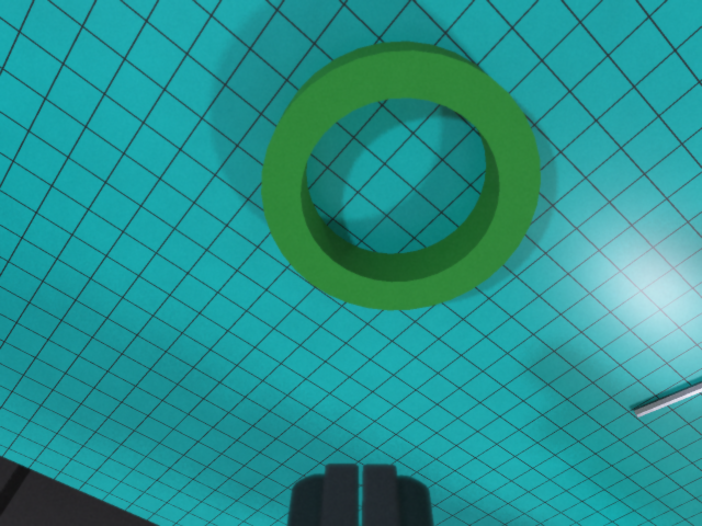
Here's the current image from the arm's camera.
Q: What's the depth to pixel (x=309, y=353)?
A: 26.1 centimetres
Q: Which one is deeper in the image, pixel (x=665, y=15) or pixel (x=496, y=478)?
A: pixel (x=496, y=478)
Q: Okay, pixel (x=496, y=387) versus pixel (x=527, y=101): which one's closer to the camera?
A: pixel (x=527, y=101)
Q: Camera-to-pixel (x=2, y=206) range?
A: 21.9 centimetres
